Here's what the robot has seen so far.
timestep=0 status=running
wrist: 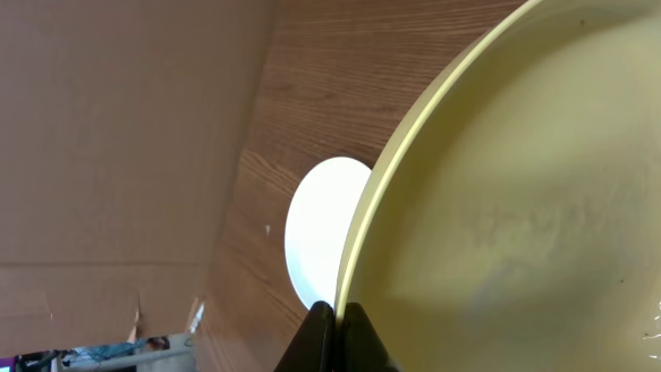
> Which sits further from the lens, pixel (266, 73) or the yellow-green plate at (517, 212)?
pixel (266, 73)
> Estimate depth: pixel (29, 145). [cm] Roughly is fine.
49
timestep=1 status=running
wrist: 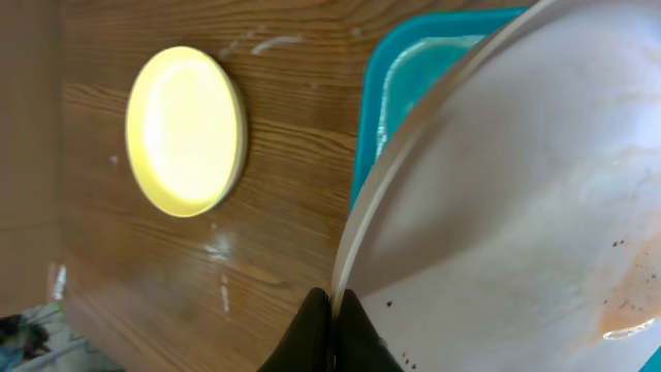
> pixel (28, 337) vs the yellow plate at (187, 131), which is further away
pixel (28, 337)
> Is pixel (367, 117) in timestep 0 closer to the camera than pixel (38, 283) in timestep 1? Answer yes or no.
yes
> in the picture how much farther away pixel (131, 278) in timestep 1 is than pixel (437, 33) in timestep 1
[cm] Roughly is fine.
24
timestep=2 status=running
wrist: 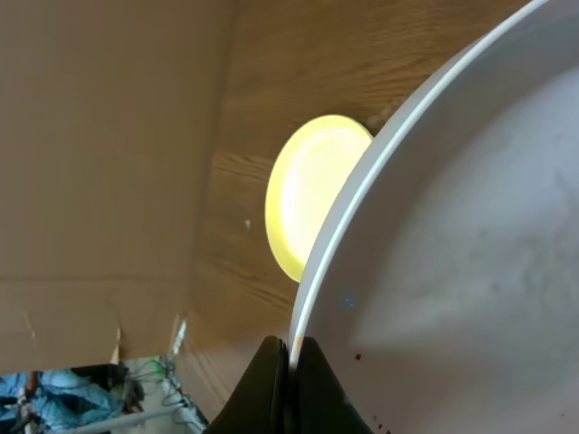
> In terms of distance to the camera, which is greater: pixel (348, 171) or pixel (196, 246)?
pixel (196, 246)
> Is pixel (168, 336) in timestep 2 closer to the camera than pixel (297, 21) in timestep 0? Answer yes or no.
no
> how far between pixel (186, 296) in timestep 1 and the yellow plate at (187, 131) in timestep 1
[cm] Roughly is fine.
21
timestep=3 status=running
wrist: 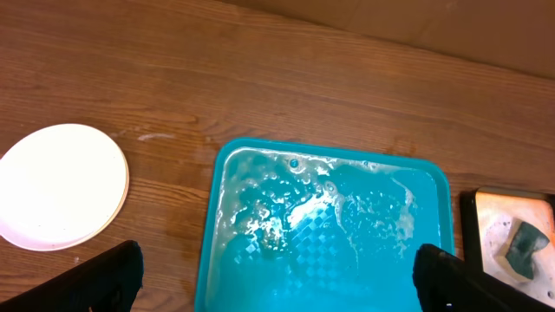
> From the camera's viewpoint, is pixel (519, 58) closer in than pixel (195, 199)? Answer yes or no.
no
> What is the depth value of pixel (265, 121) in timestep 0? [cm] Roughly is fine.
61
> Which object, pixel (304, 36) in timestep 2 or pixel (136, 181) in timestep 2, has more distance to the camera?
pixel (136, 181) in timestep 2
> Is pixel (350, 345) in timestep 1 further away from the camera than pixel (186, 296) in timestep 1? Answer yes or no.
no
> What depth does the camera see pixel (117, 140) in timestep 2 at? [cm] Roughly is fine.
59
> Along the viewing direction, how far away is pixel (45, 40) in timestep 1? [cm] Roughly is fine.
50
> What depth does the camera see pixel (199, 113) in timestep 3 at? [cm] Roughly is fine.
49
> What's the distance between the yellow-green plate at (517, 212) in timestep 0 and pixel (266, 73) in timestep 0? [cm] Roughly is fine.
57
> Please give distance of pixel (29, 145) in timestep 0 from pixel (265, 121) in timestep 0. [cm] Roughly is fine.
32
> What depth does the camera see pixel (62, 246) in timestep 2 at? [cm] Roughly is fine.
57
